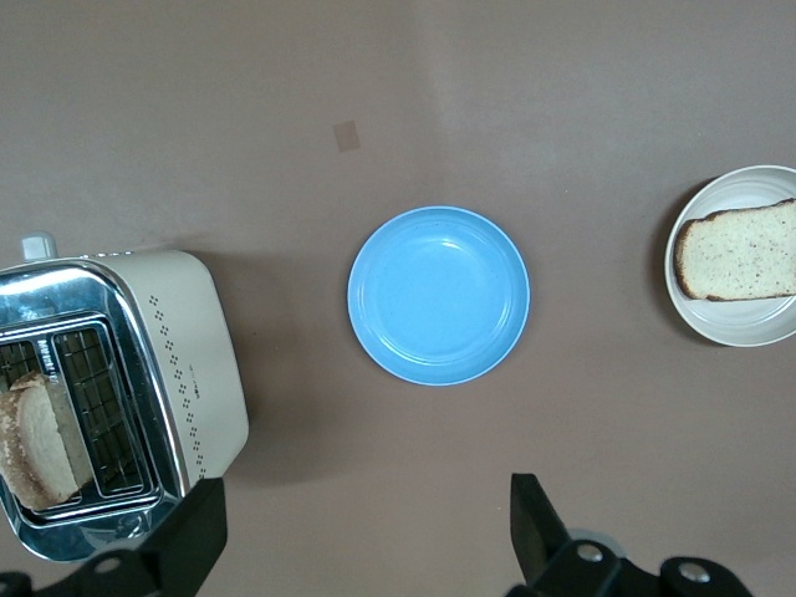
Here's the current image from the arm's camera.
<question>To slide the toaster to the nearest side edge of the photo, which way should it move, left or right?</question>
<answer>left</answer>
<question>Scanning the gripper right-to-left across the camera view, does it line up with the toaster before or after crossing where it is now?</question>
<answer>after</answer>
